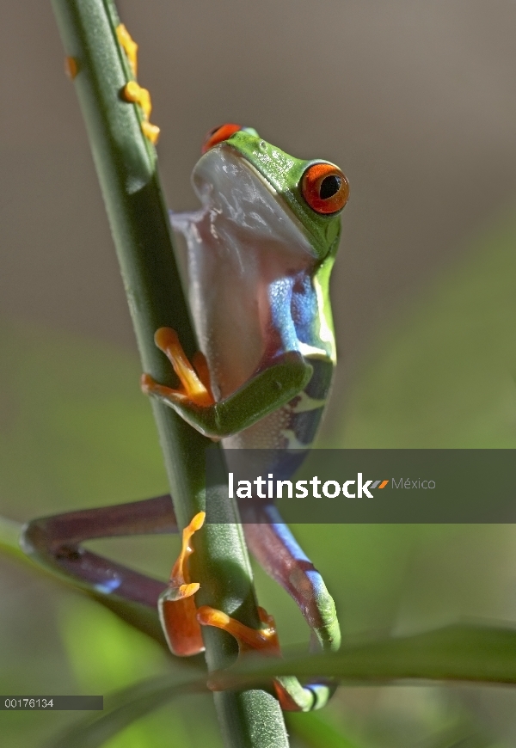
**Work out how far the point at (229, 254) is from the camera's viewpoint. Give it in m. Round it. Digits only.**
0.15

**camera-to-point at (303, 493) minus camera-to-point at (488, 642) in m? Round it. Digits only.**
0.08

**Guess how far the red-eyed tree frog at (235, 382) is from the lens. Give it in m. Round it. Digits only.**
0.15

